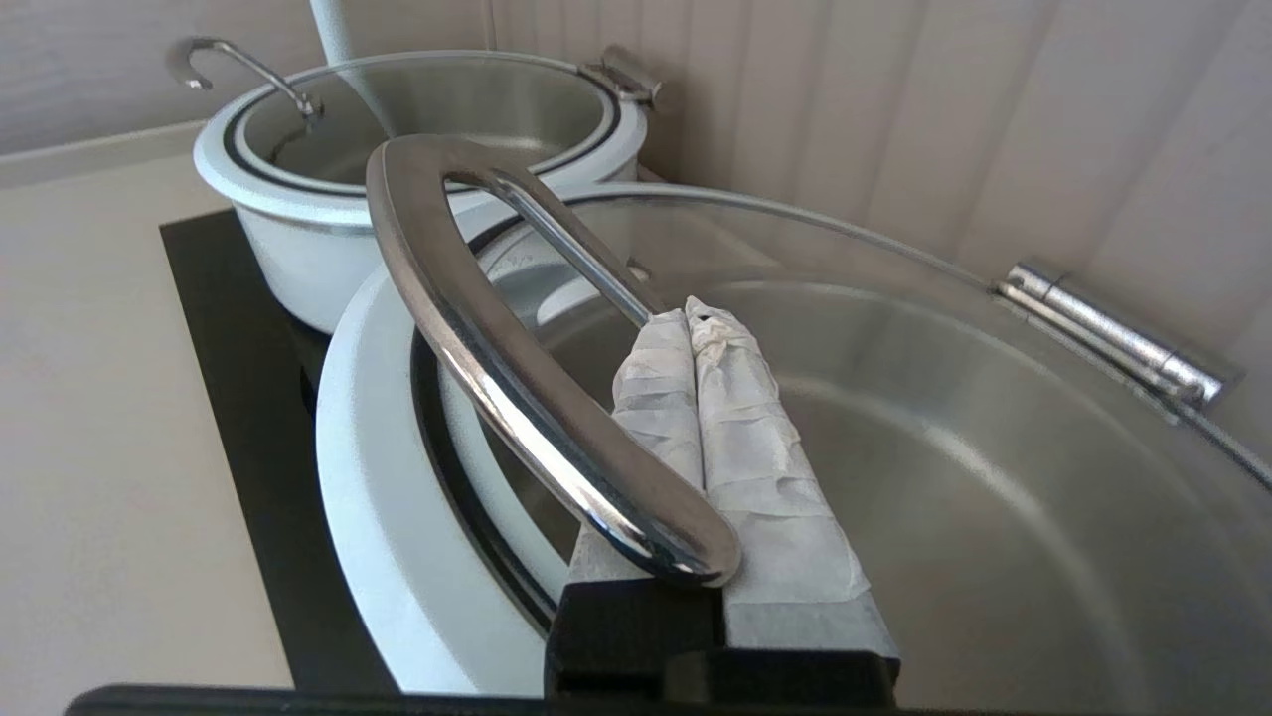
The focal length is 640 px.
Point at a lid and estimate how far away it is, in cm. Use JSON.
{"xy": [510, 100], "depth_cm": 61.9}
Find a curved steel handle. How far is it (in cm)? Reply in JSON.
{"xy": [298, 97], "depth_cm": 45.9}
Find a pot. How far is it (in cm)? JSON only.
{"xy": [284, 145], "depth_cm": 48.0}
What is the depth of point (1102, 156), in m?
0.337
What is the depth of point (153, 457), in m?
0.401
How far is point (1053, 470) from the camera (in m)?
0.332
